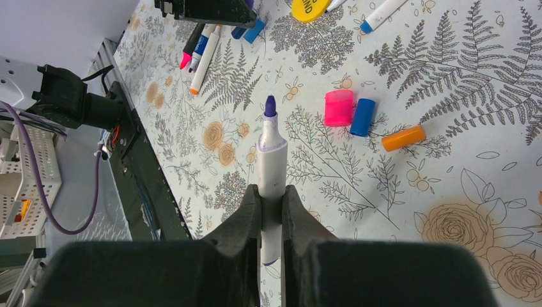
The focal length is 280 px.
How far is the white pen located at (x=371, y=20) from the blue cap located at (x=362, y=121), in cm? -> 9.7
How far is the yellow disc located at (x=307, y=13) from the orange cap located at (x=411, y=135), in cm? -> 18.3
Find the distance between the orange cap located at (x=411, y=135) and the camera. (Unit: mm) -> 213
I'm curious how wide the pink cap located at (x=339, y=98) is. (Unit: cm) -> 2.4
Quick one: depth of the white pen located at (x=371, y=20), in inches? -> 9.9
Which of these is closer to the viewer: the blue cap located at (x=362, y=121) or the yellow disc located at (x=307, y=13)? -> blue cap
